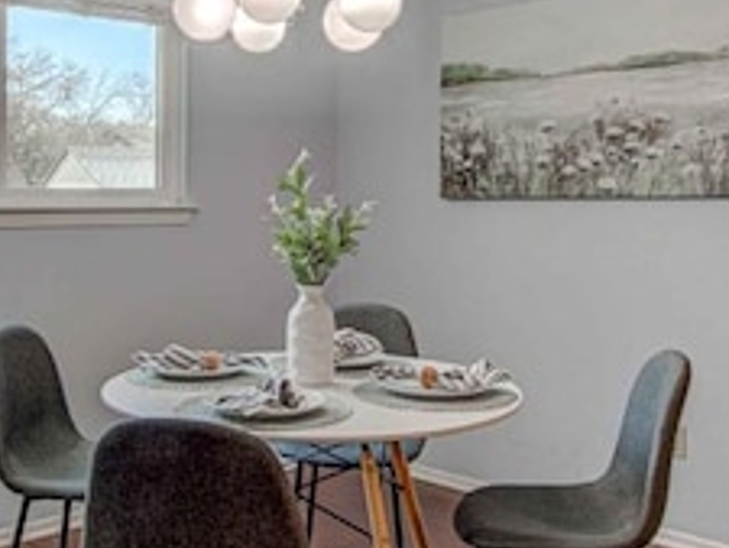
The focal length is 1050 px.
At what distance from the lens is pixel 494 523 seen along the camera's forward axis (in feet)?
8.14

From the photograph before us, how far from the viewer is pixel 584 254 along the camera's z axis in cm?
422

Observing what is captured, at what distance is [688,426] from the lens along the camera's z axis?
3.96 metres

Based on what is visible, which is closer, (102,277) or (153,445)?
(153,445)

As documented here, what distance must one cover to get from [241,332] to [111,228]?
81 centimetres

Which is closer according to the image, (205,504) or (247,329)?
(205,504)

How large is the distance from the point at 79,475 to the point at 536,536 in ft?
3.85

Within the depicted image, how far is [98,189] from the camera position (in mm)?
3958

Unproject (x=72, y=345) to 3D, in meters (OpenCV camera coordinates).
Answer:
(-1.09, 0.27, 3.80)

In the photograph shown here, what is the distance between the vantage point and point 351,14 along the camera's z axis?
8.26 feet

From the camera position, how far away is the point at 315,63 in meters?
4.87

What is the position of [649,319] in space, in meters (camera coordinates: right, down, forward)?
(1.00, 0.17, 4.06)

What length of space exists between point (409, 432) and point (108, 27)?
2447 millimetres

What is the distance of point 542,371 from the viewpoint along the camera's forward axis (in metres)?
4.36

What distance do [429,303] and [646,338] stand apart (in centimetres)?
98

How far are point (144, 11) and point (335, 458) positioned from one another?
204 cm

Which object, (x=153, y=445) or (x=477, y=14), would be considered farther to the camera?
(x=477, y=14)

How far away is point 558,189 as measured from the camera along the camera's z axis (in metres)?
4.25

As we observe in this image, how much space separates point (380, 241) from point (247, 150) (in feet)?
2.49

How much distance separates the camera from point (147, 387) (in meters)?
2.60

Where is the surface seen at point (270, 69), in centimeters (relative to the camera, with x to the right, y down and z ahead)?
(-43, -89, 464)
